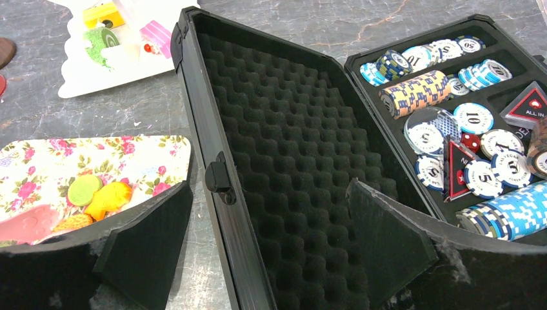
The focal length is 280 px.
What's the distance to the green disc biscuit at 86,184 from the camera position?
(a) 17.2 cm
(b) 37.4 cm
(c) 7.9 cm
b
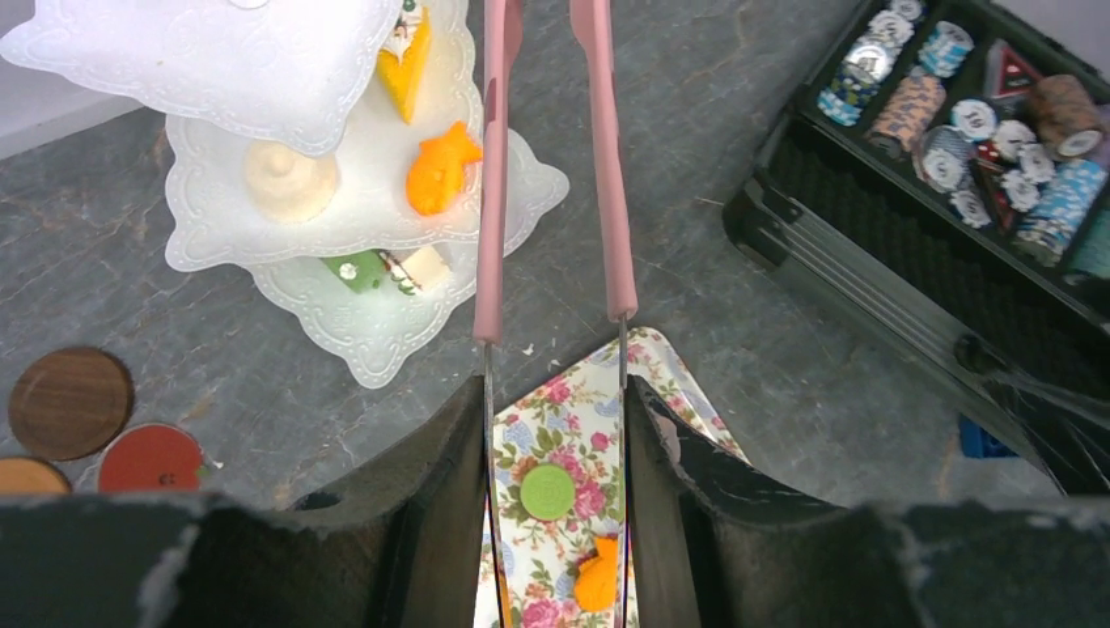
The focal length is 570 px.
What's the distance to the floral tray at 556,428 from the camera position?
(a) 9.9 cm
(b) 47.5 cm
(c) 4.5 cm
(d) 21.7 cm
b
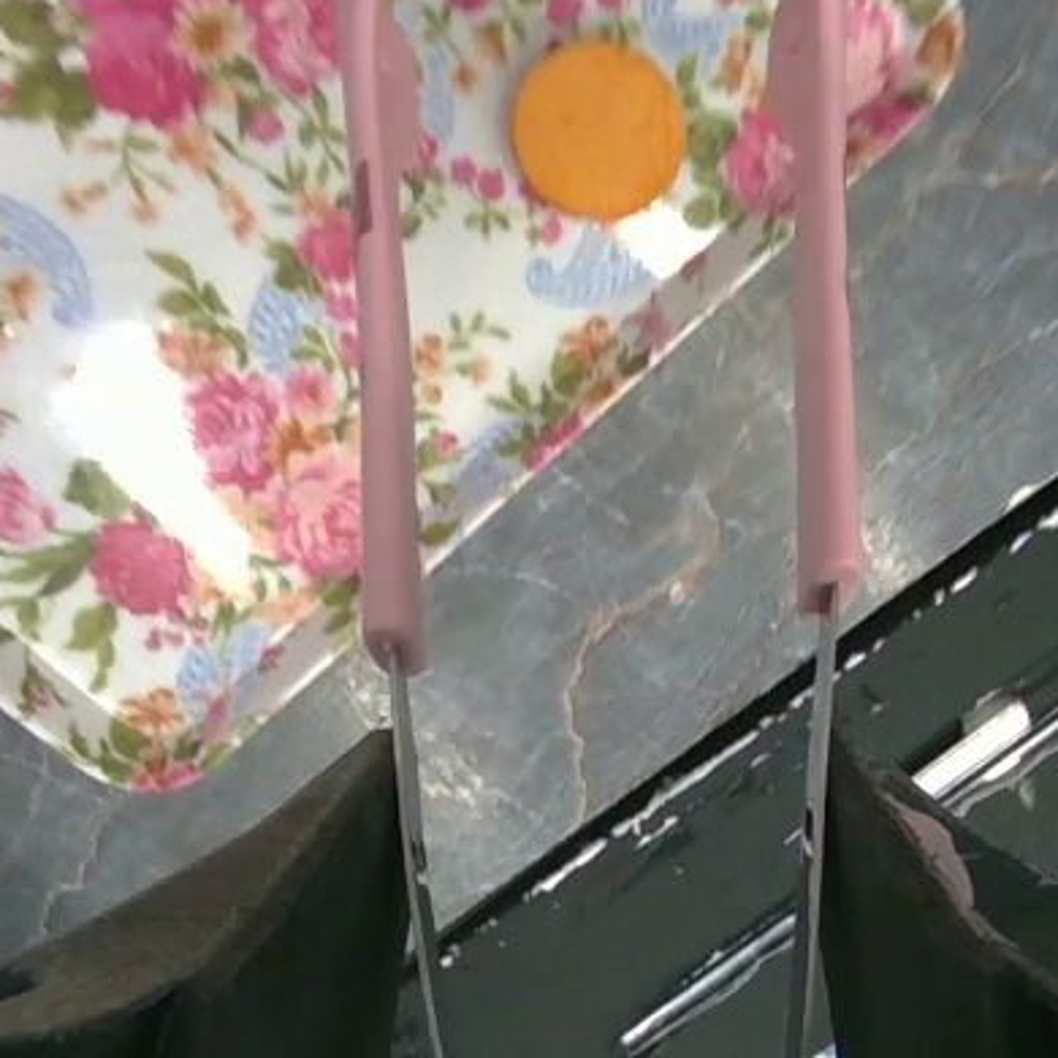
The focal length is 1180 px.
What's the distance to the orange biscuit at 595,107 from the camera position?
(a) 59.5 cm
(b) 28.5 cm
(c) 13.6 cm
b
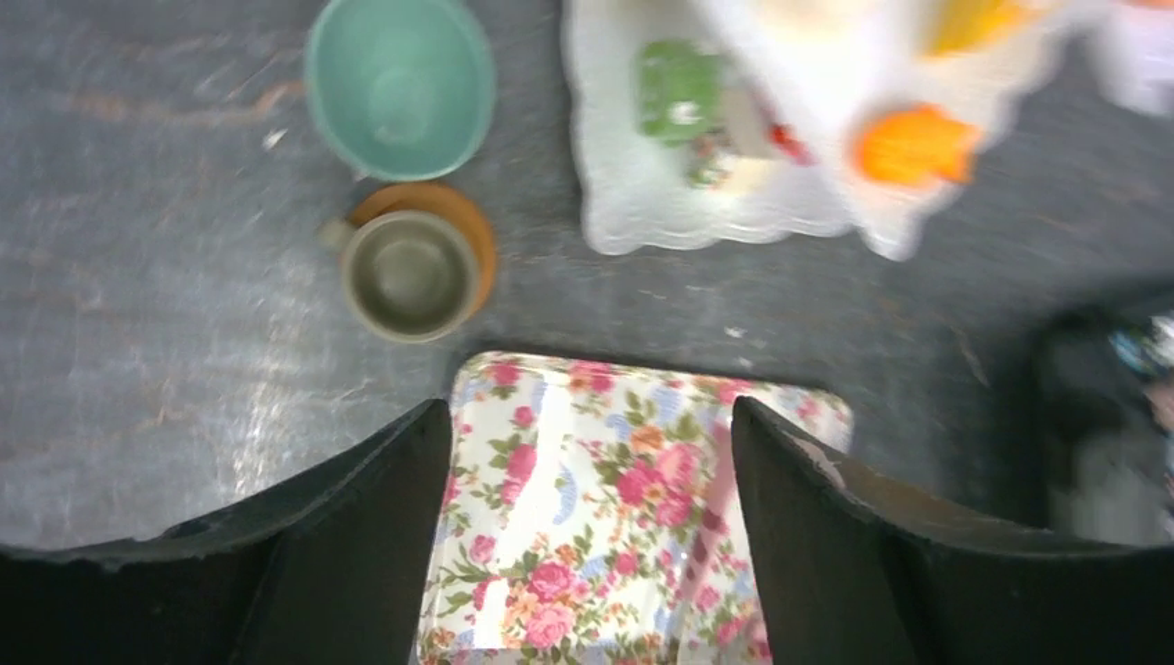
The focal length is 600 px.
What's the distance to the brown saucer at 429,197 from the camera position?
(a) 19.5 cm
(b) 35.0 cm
b
